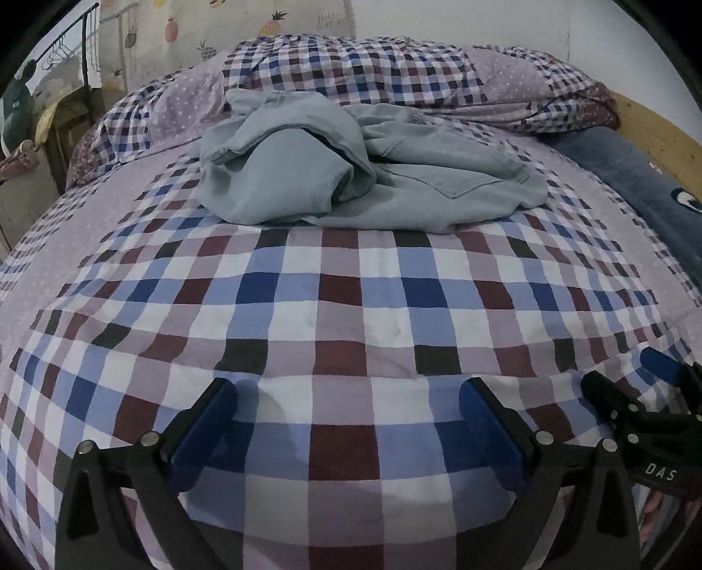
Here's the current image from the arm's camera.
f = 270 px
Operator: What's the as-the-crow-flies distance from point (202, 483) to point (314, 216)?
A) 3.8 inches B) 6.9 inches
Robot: B
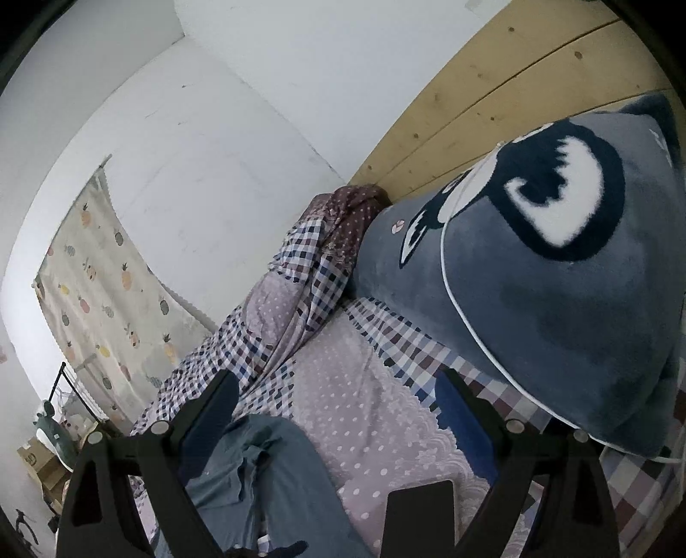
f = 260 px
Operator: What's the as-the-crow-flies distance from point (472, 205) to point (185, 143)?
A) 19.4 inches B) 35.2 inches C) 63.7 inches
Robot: C
